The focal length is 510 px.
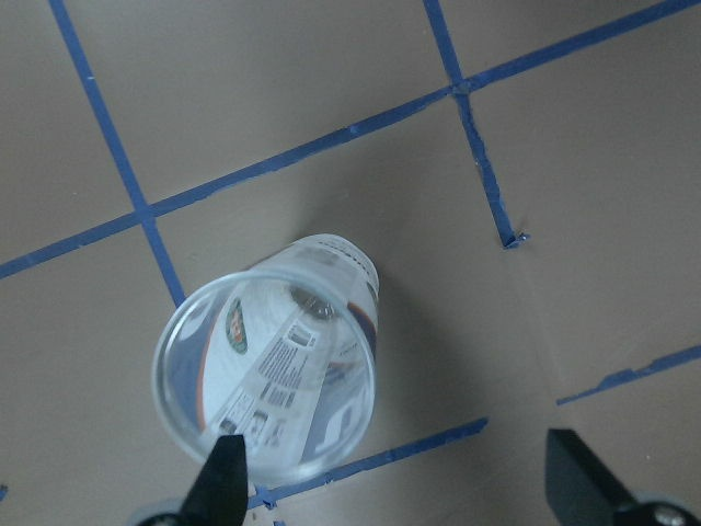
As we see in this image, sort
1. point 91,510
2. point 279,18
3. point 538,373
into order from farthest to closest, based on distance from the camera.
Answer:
1. point 91,510
2. point 538,373
3. point 279,18

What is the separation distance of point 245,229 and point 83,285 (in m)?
0.141

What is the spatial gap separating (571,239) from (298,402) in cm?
23.9

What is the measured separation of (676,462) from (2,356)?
552mm

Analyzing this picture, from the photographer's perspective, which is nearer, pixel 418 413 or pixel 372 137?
pixel 372 137

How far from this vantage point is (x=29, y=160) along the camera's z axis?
0.395 meters

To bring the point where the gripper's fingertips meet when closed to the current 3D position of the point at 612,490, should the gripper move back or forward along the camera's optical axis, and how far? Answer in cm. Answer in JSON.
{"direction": "back", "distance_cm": 4.8}

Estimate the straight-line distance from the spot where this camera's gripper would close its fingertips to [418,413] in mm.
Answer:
258

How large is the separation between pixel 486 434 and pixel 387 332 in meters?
0.116

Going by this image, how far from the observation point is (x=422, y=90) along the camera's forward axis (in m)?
0.370

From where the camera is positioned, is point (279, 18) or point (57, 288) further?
point (57, 288)

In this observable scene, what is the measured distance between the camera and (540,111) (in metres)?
0.367

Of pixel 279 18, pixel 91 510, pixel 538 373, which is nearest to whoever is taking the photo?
pixel 279 18

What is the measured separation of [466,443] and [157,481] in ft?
0.855

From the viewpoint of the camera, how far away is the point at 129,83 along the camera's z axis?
38.4 centimetres

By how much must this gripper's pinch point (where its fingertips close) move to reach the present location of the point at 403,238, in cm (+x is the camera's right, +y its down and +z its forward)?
(2.5, -7.7, 22.5)

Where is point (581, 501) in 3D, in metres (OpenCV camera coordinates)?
(0.055, 0.058, 0.123)

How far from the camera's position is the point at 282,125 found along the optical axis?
1.247 ft

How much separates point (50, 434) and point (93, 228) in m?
0.183

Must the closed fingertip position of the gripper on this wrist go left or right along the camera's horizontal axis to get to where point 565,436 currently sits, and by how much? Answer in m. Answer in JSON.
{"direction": "right", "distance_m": 0.046}

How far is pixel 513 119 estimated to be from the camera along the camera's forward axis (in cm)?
36.9

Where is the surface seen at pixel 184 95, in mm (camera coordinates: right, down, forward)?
(-129, -125, 382)

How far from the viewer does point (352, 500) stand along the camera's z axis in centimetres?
42.2

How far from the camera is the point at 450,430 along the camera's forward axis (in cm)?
40.7

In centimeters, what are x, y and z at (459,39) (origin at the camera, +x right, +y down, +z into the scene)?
(7.5, -16.0, 36.4)

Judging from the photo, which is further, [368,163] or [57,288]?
[57,288]

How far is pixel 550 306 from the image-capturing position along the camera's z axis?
38.8 centimetres
